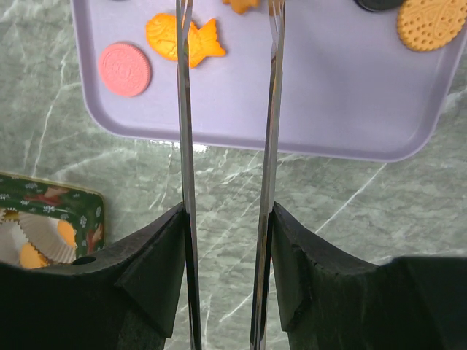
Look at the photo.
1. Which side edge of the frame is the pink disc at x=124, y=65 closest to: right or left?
left
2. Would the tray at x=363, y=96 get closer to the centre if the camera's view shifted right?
yes
